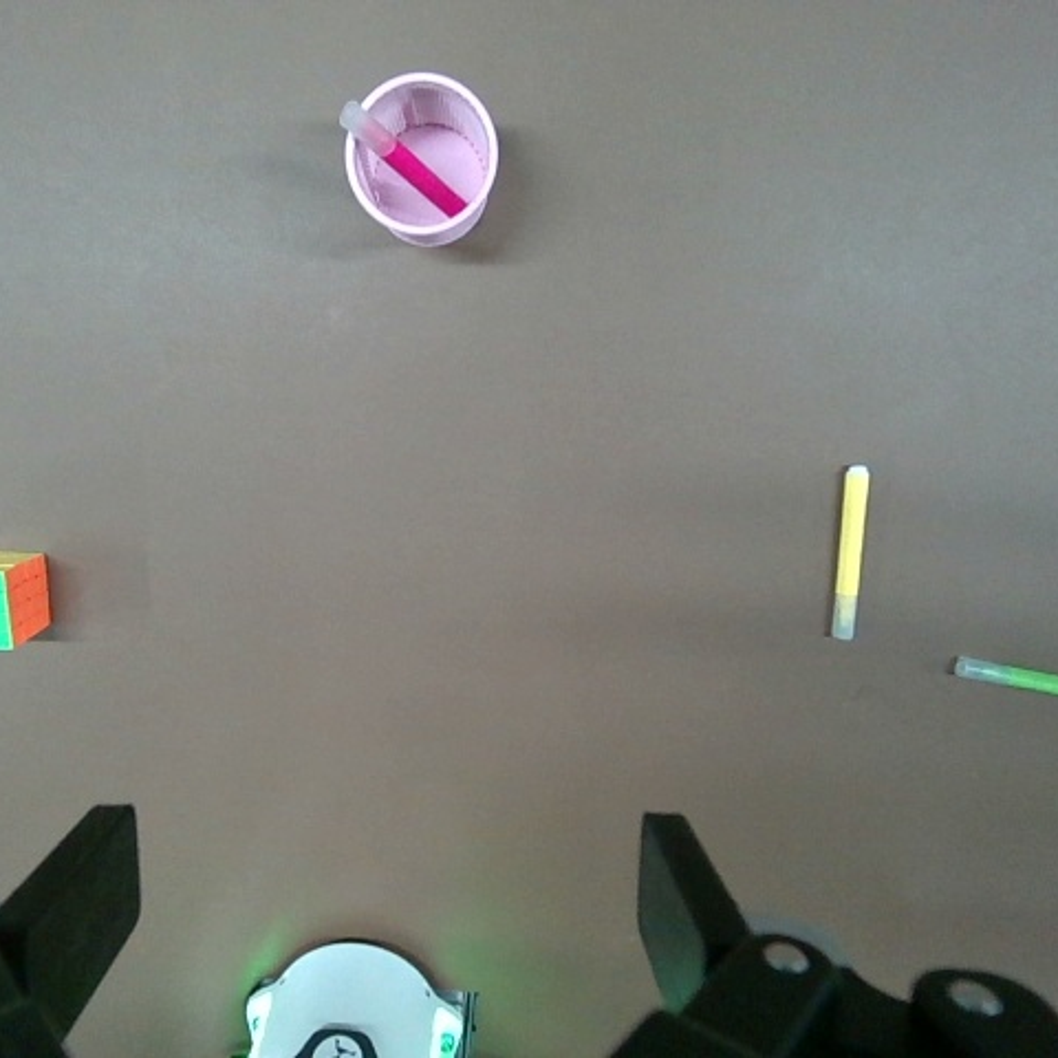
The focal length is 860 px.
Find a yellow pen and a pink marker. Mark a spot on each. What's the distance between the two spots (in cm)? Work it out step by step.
Yellow pen: pixel (856, 483), depth ≈ 61.9 cm
Pink marker: pixel (355, 120), depth ≈ 48.3 cm
Offset across the image ≈ 40.2 cm
Depth offset = 61.9 - 48.3 = 13.6 cm
Distance = √(offset across the image² + depth offset²) = √(40.2² + 13.6²) = 42.4 cm
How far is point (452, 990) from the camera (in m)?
0.74
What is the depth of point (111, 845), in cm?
13.9
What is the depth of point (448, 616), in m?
0.66
